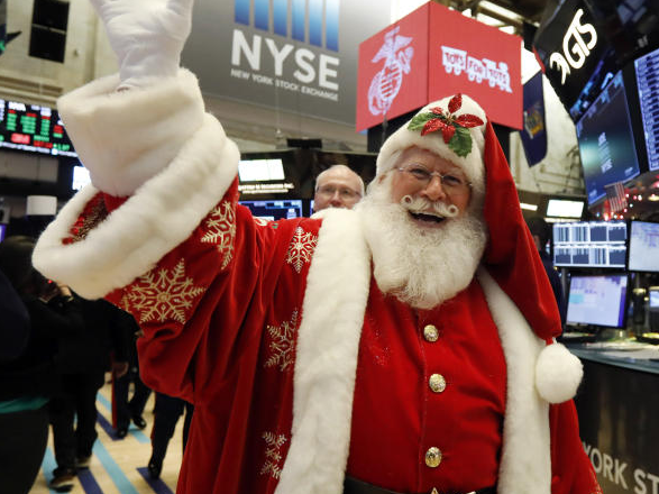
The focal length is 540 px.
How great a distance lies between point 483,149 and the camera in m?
1.38

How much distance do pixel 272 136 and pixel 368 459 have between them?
22.9 ft

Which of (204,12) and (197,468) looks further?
(204,12)

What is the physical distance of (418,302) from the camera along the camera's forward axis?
1.19m

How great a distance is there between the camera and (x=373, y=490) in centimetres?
106

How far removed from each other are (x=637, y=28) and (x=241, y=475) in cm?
409

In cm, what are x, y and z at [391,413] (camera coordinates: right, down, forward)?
(13, 33, 107)

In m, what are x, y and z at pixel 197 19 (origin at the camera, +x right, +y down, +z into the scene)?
(-1.43, -2.50, 6.16)

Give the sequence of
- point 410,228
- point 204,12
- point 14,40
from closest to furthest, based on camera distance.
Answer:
point 410,228 < point 204,12 < point 14,40

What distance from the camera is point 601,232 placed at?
430 centimetres

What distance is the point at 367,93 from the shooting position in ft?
15.4

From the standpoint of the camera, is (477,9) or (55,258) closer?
(55,258)

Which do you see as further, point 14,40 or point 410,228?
point 14,40

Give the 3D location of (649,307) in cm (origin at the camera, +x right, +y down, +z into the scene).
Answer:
(294, 55, 475)

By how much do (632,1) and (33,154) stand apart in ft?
22.5

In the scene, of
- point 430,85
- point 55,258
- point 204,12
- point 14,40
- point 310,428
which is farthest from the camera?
point 14,40

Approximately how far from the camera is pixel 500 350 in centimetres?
121

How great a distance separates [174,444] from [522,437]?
14.8 ft

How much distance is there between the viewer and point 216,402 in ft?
3.61

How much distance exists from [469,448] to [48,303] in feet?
7.32

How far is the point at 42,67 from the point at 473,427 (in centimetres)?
803

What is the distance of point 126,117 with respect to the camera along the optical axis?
2.81 ft

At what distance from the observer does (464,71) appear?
4.05m
